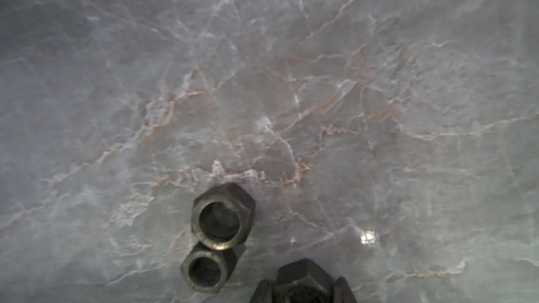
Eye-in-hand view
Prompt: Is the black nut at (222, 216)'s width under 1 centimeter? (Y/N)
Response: N.

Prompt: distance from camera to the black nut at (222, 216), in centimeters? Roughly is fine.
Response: About 9 centimeters.

